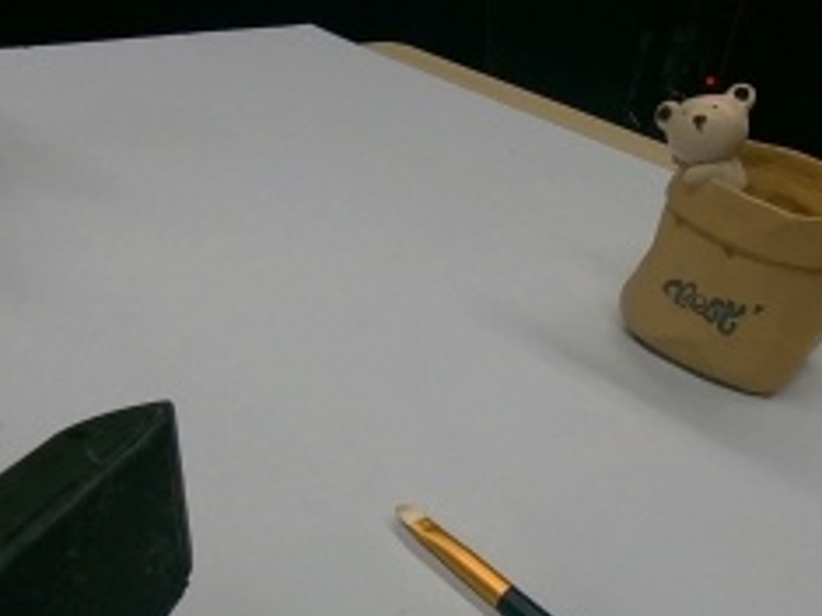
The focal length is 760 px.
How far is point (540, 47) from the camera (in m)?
1.657
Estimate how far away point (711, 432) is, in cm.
28.1
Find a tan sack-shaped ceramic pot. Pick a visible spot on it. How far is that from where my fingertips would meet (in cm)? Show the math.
Where the fingertips would meet: at (548, 424), depth ≈ 11.2 cm
Tan sack-shaped ceramic pot: at (732, 288), depth ≈ 27.9 cm
Forward = object depth − fingertip depth = 27.9 − 11.2 = 16.7 cm
Right of the fingertips ≈ 8.1 cm
Down from the fingertips ≈ -4.0 cm
Straight-line distance = √(forward² + right² + down²) = √(16.7² + 8.1² + (-4.0)²) = 19.0 cm
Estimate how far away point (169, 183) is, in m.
0.396
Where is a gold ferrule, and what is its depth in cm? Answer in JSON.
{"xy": [470, 568], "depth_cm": 21.0}
